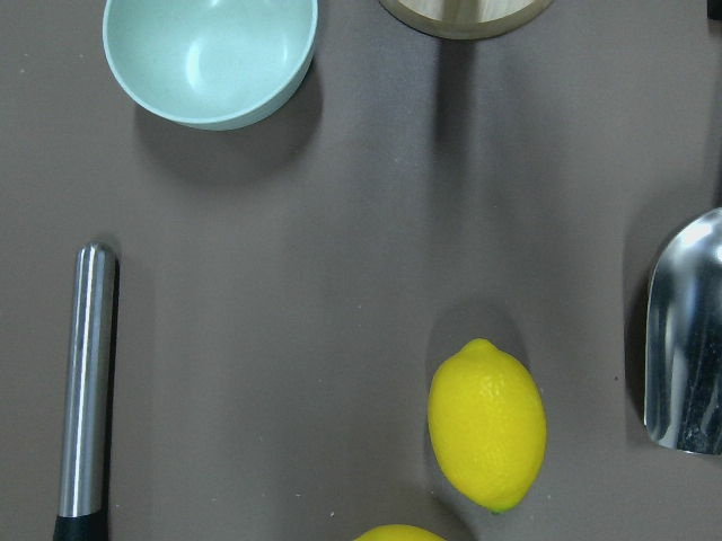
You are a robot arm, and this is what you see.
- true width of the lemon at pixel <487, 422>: 7 cm
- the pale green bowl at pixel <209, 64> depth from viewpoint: 37 cm
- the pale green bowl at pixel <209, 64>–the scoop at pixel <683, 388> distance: 37 cm
